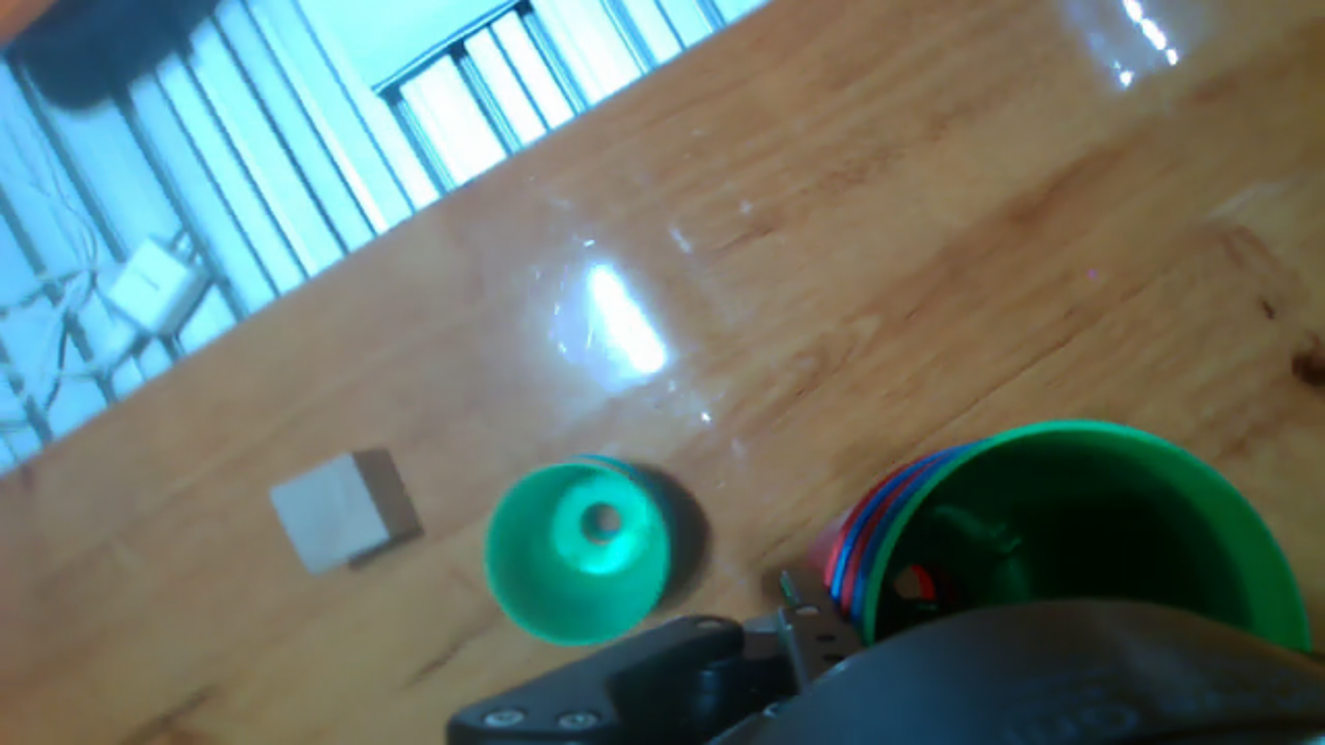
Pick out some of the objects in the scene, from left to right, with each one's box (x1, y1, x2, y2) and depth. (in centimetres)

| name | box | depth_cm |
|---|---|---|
| white power adapter | [106, 240, 207, 335] | 51.8 |
| wooden block | [271, 449, 420, 573] | 48.2 |

